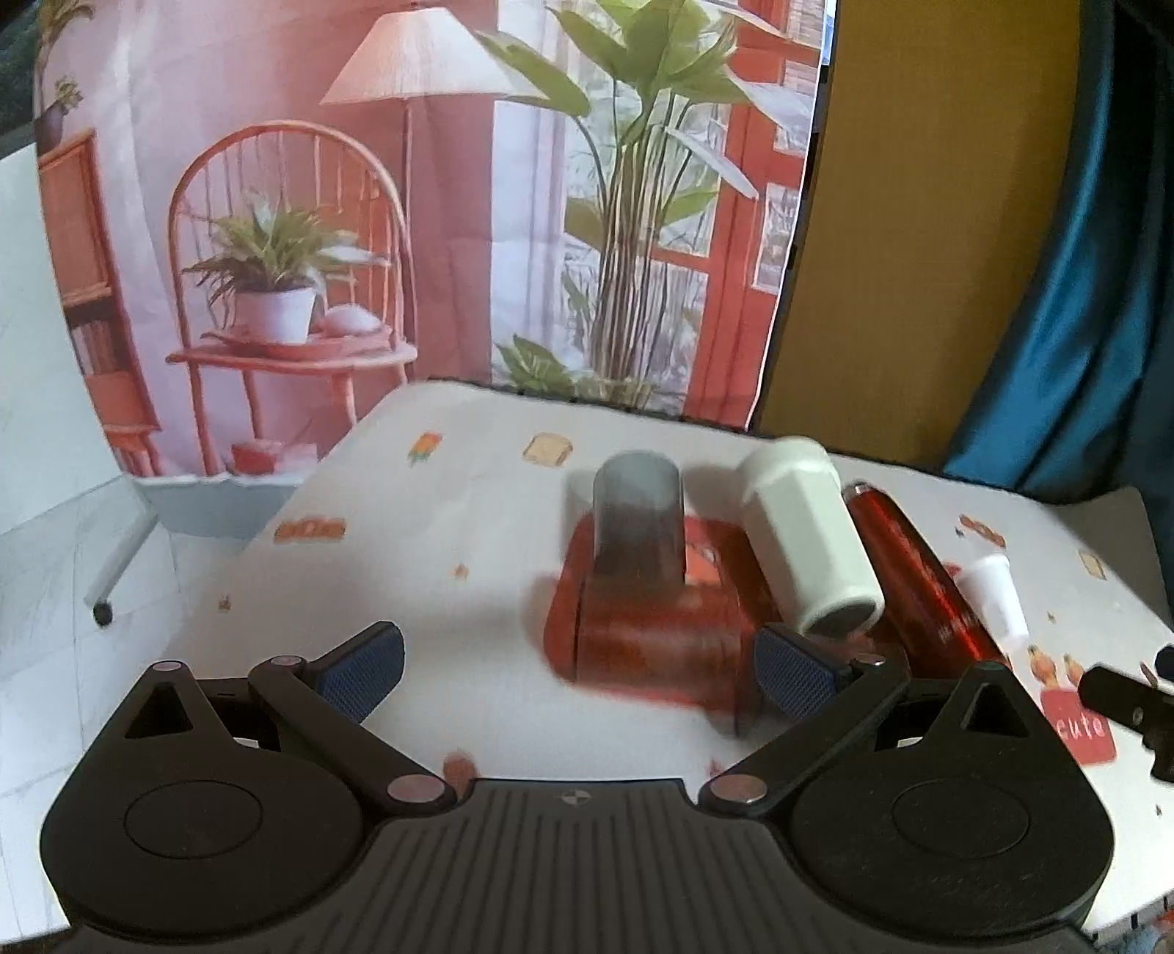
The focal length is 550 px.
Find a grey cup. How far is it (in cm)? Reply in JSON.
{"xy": [639, 525], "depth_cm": 36.2}
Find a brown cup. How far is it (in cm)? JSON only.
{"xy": [646, 639], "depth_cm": 28.9}
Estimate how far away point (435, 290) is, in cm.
69.3
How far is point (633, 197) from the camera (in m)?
0.602
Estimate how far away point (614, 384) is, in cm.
77.3
